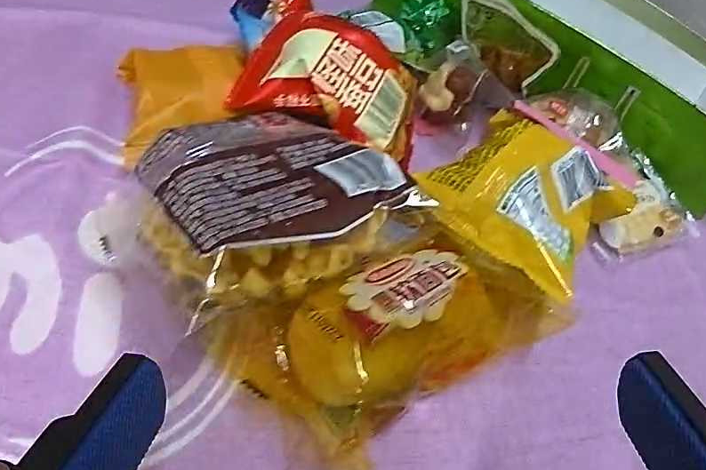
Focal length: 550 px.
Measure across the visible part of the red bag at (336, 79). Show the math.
Actual span: about 7.9 cm
Endpoints: (251, 53), (413, 104)
Apparent span = sqrt((413 - 251)^2 + (104 - 53)^2) = 170 px
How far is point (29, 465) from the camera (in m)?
0.064
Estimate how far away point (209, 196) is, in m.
0.155
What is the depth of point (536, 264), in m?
0.206
